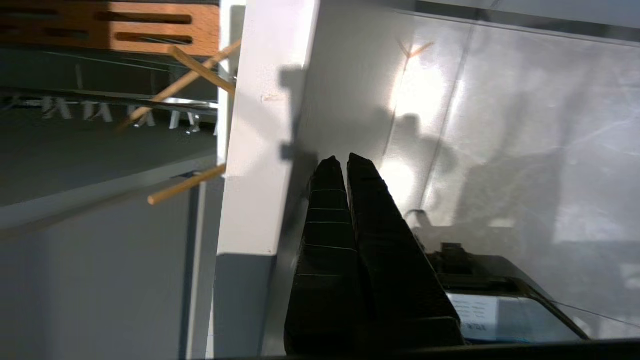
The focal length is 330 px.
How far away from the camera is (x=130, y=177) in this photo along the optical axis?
1.164ft

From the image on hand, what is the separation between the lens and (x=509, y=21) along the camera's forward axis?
538 mm

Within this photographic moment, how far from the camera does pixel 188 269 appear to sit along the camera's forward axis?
0.49m

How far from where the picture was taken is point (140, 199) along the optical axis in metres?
0.37

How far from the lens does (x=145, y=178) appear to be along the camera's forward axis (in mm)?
376

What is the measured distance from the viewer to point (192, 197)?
45.5cm
